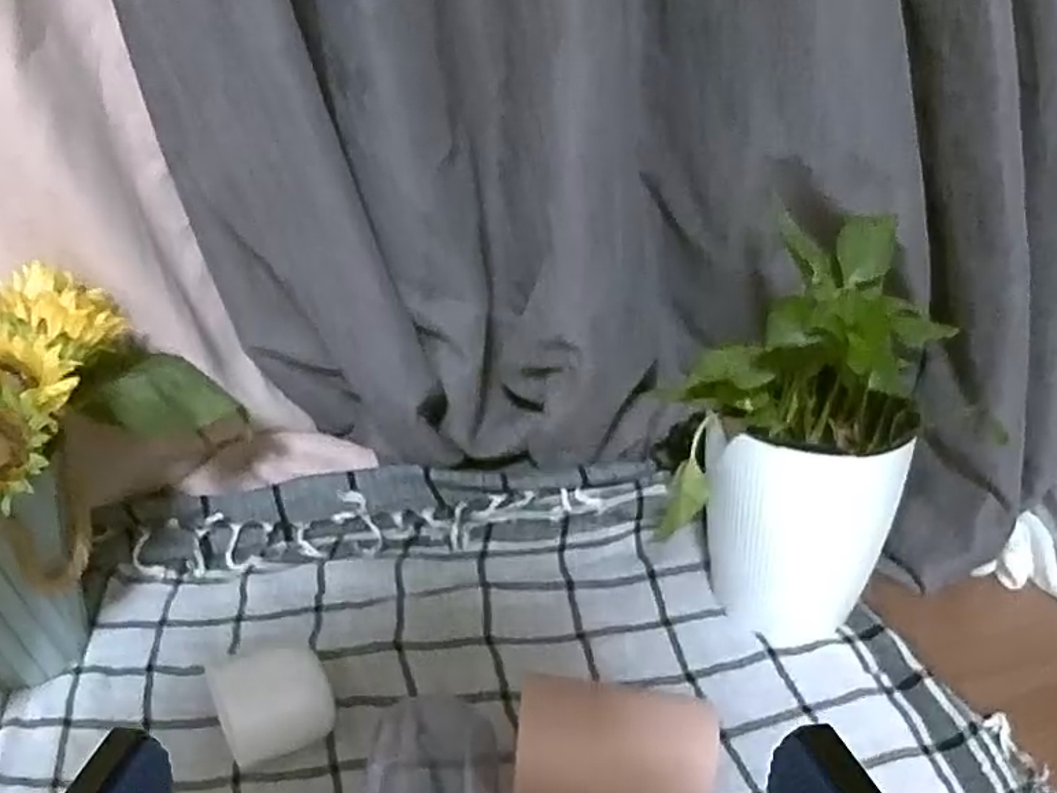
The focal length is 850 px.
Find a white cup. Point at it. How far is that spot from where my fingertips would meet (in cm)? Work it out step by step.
Where the fingertips would meet: at (475, 738), depth ≈ 12.9 cm
White cup: at (269, 707), depth ≈ 46.7 cm
Forward = object depth − fingertip depth = 46.7 − 12.9 = 33.8 cm
Right of the fingertips ≈ -11.6 cm
Down from the fingertips ≈ 8.0 cm
Straight-line distance = √(forward² + right² + down²) = √(33.8² + (-11.6)² + 8.0²) = 36.6 cm
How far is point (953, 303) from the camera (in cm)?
49.5
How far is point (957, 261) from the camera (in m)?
0.48
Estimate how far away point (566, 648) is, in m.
0.56
